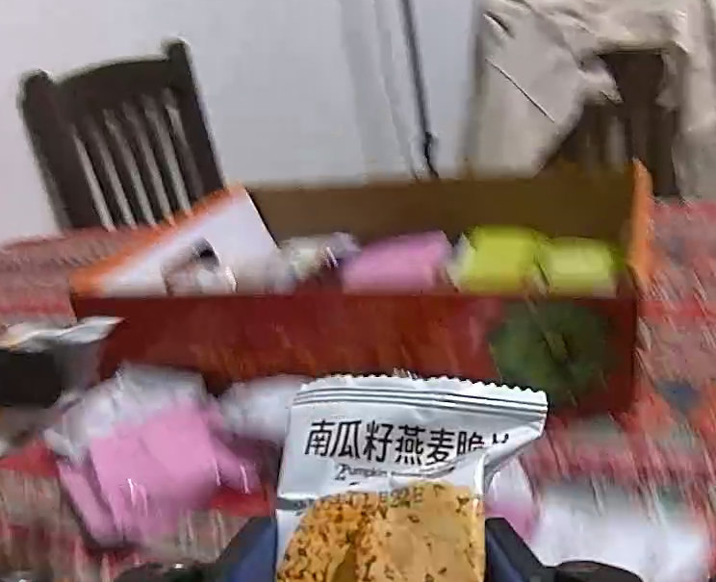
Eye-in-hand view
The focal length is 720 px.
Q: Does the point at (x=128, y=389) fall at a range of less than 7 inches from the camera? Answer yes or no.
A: No.
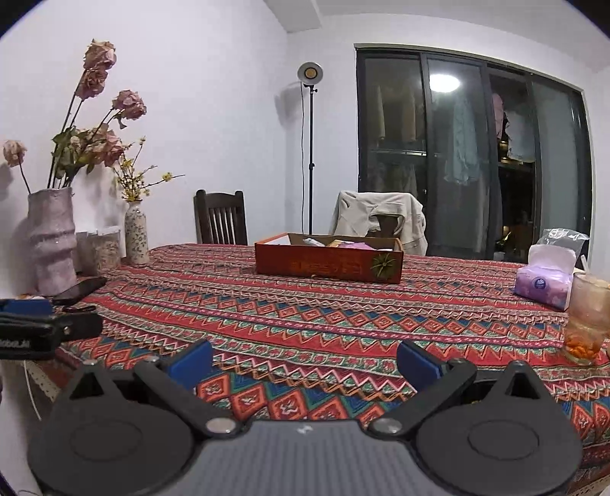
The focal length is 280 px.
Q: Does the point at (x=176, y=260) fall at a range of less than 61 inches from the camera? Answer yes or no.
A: Yes.
